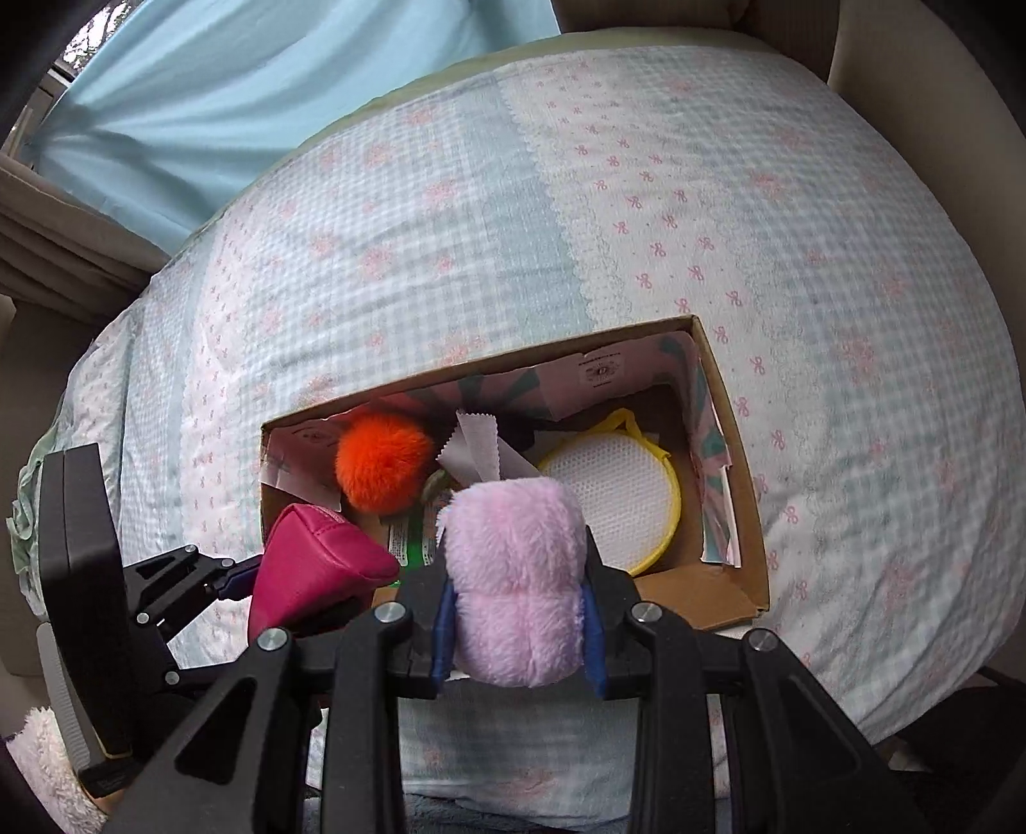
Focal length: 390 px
What does the fluffy pink roll at <514, 537> measure across?
(A) 3 centimeters
(B) 2 centimeters
Answer:
A
depth from camera for the box at <706, 595>
(A) 19 centimeters
(B) 14 centimeters
Answer:
A
What's the depth of the fluffy pink roll at <514, 537> in this frame?
(A) 6 centimeters
(B) 3 centimeters
(C) 4 centimeters
(D) 10 centimeters
Answer:
D
